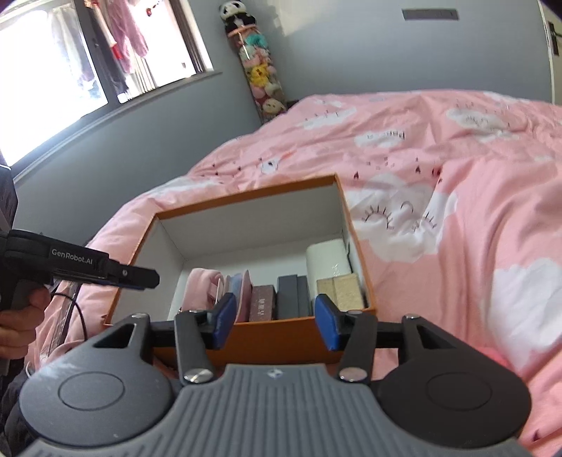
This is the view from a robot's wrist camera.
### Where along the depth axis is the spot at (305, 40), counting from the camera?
It's roughly 1740 mm from the lens.

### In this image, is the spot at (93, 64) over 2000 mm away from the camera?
no

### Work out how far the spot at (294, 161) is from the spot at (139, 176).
Approximately 1220 mm.

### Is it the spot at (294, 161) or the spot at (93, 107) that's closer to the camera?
the spot at (294, 161)

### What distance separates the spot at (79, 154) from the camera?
Its depth is about 1114 mm.

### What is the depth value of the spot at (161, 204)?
Depth: 544 mm.

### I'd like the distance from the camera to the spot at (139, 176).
The spot at (139, 176) sits about 1458 mm away.

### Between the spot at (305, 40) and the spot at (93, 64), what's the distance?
Somewhere around 1631 mm.

